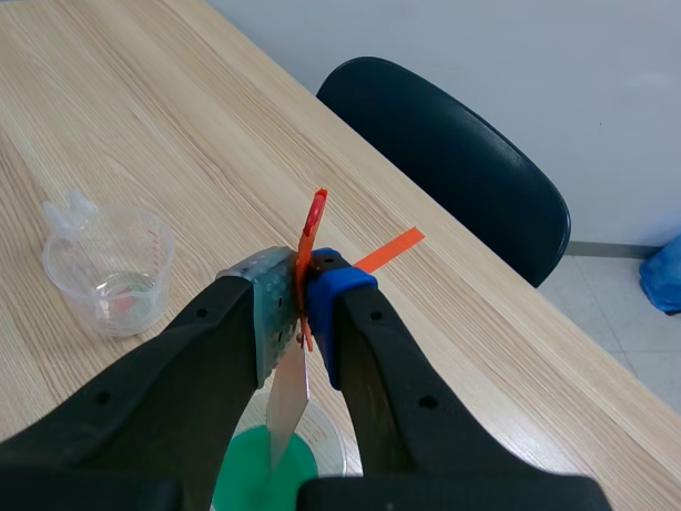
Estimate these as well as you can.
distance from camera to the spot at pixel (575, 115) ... 110.2 cm
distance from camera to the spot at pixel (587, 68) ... 99.2 cm
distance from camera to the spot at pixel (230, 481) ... 32.0 cm
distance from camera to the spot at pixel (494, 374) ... 44.4 cm
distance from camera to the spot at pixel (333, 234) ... 50.8 cm
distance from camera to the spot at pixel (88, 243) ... 37.0 cm
